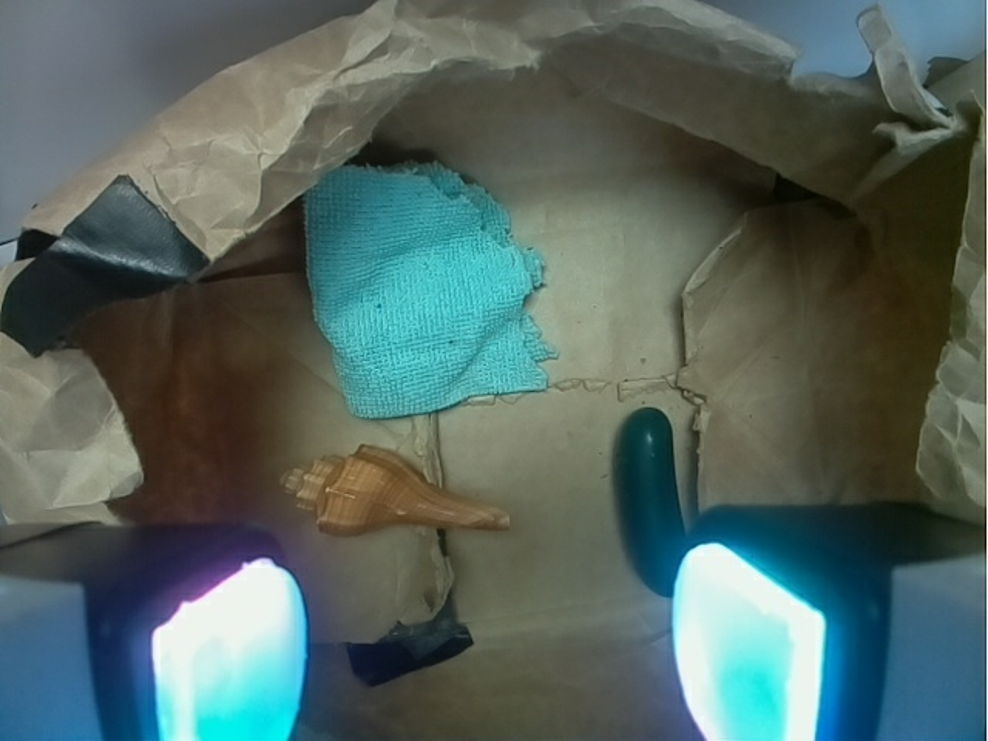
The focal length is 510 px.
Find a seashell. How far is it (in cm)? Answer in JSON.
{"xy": [389, 494], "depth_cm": 18.1}
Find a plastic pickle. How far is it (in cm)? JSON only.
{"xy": [647, 491], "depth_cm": 18.9}
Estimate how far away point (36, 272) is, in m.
0.088
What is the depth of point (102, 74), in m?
0.206
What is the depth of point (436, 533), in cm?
19.1
